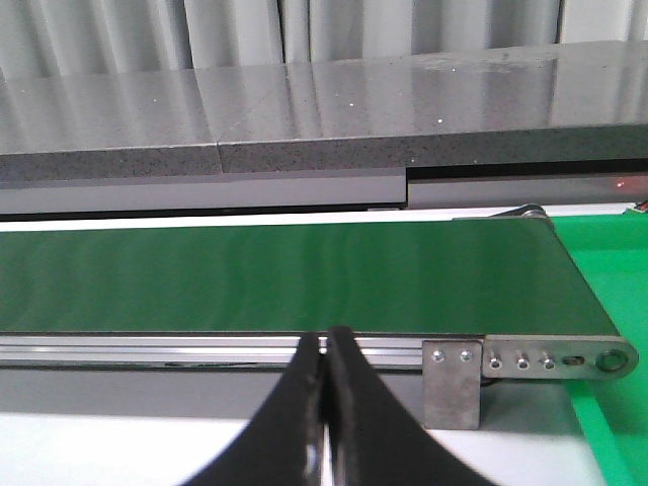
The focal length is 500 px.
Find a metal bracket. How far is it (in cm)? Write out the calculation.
Location: (451, 361)
Edges: (423, 384), (480, 384)
Apparent span = 480 - 423 = 57 px
True span ≈ 3.3 cm
Distance from the camera = focal length × true span / apparent span = 500 × 3.3 / 57 = 28.9 cm
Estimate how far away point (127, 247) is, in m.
0.423
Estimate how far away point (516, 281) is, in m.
0.330
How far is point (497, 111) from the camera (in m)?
0.614
